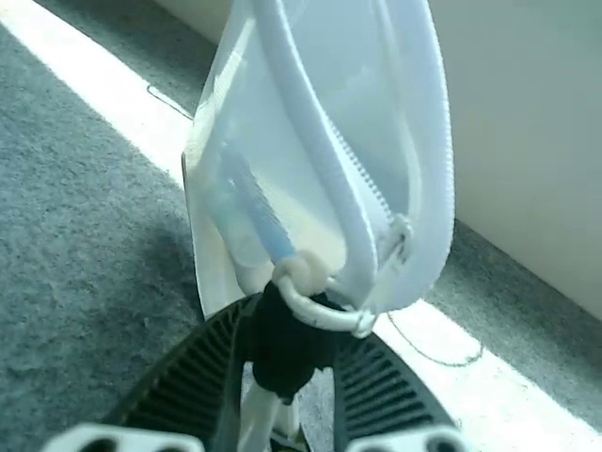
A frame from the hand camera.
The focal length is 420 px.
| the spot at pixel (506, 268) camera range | 44.3 centimeters. |
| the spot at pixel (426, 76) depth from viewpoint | 10.2 centimeters. |
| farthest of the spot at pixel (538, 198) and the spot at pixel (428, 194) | The spot at pixel (538, 198). |
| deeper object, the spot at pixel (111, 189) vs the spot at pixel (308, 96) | The spot at pixel (111, 189). |
